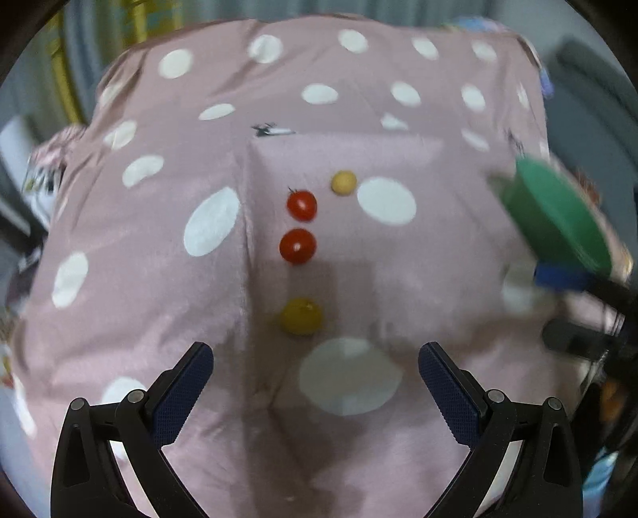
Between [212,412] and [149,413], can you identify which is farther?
[212,412]

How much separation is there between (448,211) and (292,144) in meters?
0.198

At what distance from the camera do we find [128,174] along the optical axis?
10.29 inches

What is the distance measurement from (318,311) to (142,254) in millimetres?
183

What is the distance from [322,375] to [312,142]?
0.253 meters

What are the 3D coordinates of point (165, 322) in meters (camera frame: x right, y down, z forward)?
(-0.119, 0.040, 0.165)

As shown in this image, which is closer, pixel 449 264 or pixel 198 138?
pixel 449 264

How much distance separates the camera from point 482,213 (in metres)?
0.227

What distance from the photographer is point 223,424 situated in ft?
0.382

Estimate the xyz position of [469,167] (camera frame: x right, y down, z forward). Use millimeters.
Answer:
(201, -137, 256)

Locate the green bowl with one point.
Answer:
[554,215]

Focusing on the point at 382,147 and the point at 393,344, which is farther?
the point at 382,147

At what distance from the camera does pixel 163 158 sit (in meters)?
0.283

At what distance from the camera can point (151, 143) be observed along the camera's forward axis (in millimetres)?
306

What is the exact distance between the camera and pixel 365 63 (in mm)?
393

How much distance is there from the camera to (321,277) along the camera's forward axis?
0.202m

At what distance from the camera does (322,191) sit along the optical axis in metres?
0.255

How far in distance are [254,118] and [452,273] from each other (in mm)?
380
